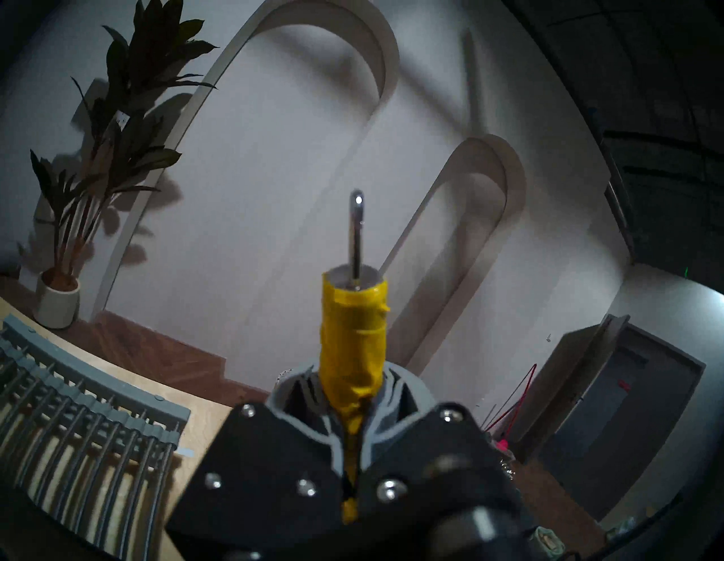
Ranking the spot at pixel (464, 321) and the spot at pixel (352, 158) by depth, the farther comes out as the spot at pixel (464, 321).
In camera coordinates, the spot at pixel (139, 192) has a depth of 1.2 meters.
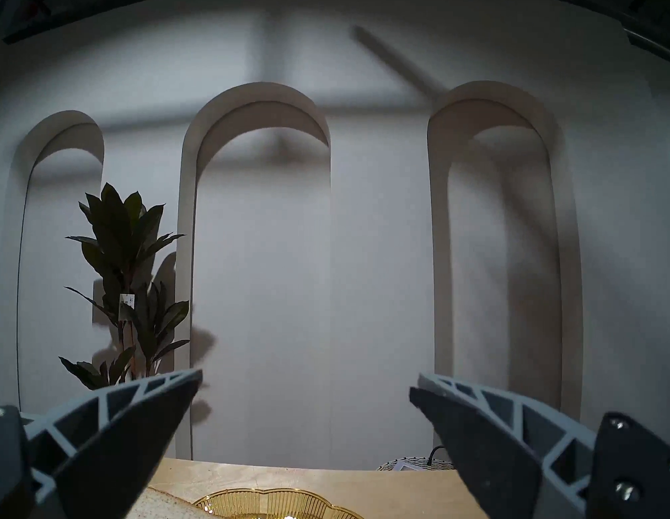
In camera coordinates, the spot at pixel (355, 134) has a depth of 1.7 meters.
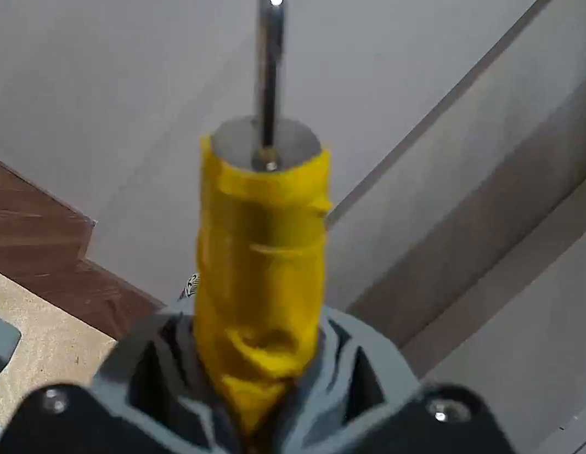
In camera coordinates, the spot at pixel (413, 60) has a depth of 1.4 meters.
